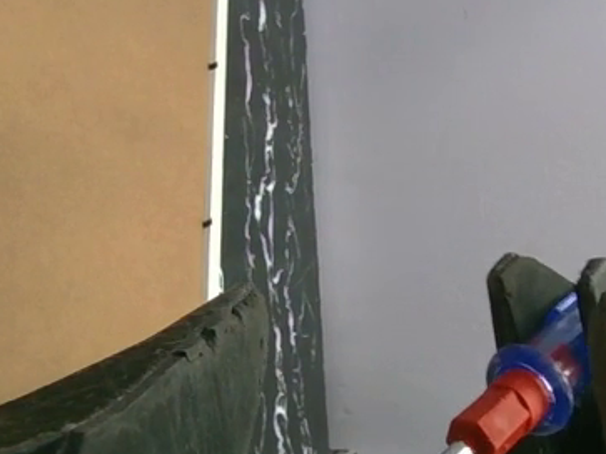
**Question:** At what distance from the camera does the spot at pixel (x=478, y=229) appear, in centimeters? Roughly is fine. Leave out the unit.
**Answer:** 70

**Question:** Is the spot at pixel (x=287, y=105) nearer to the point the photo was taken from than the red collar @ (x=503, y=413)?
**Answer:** nope

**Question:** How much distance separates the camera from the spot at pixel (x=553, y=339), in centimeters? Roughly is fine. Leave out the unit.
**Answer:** 18

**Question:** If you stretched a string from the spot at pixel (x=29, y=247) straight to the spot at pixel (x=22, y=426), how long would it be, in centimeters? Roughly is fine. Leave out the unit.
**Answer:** 25

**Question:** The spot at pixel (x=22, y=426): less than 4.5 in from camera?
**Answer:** yep

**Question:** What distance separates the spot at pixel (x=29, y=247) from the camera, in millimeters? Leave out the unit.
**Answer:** 323

